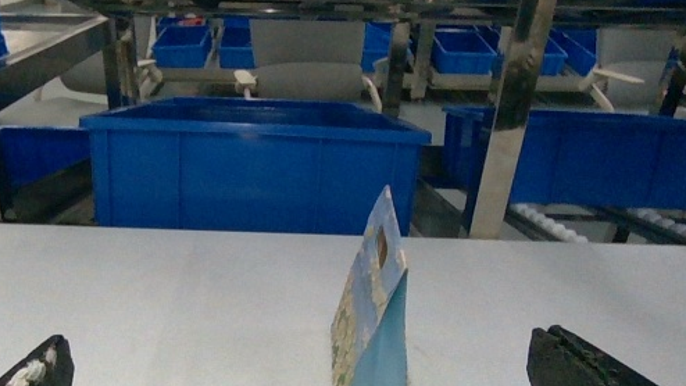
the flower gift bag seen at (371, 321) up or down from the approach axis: down
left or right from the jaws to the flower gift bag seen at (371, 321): right
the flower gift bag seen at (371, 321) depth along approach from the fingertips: 23.2 cm
